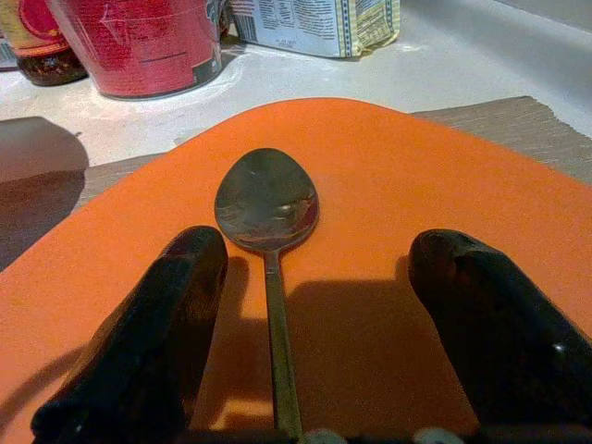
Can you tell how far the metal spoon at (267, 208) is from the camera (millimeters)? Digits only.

135

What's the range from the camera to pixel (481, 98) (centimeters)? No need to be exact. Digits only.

23

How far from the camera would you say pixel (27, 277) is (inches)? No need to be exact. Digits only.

5

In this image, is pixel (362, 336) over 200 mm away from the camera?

No

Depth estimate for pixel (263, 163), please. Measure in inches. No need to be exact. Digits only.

6

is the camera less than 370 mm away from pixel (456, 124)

Yes

